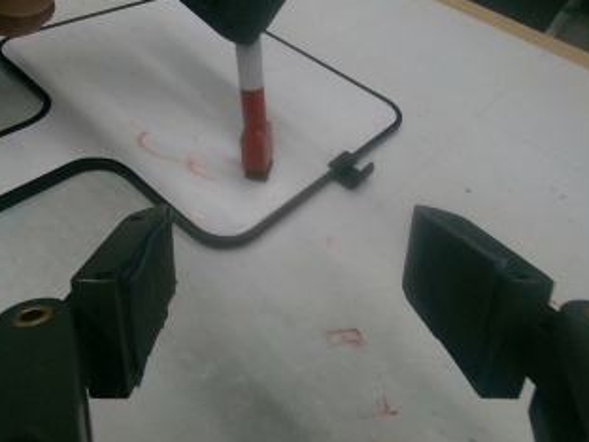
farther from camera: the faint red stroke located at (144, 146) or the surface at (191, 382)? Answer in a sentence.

Depth comparison of the faint red stroke located at (144, 146) and the surface at (191, 382): the farther is the faint red stroke located at (144, 146).

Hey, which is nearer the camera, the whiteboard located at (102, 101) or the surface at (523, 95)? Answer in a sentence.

For the whiteboard located at (102, 101) versus the surface at (523, 95), closer to the camera is the whiteboard located at (102, 101).

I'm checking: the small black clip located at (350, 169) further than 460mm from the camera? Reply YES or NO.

NO

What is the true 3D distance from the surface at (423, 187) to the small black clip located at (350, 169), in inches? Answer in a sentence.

Between the surface at (423, 187) and the small black clip located at (350, 169), the distance is 1.6in.

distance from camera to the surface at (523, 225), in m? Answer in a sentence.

The z-distance from the camera to the surface at (523, 225) is 0.219m.

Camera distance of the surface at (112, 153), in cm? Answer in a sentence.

The distance between the lens and the surface at (112, 153) is 18.8cm.

